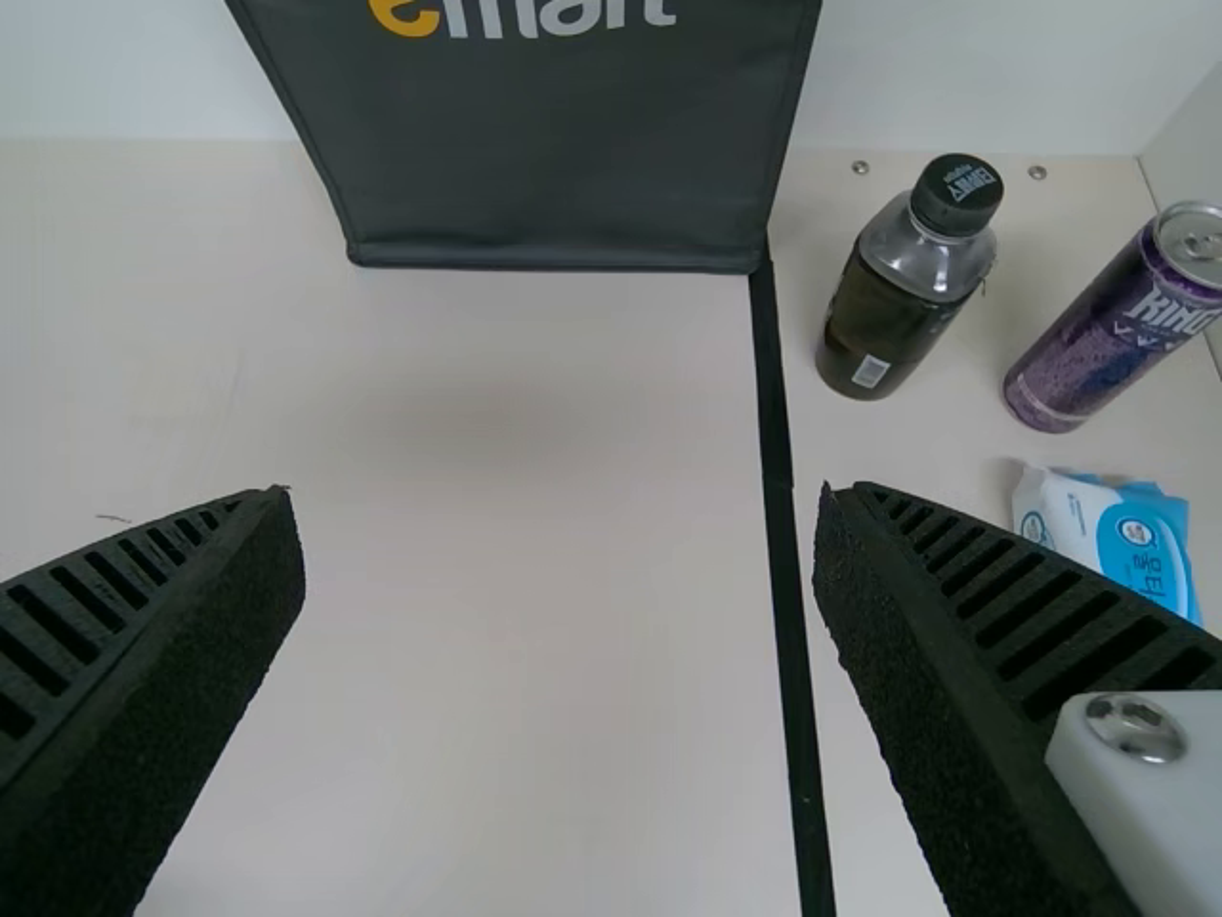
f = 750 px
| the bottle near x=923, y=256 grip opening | 68 mm. |
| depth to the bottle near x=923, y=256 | 394 mm. |
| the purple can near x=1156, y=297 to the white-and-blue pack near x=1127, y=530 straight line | 132 mm. |
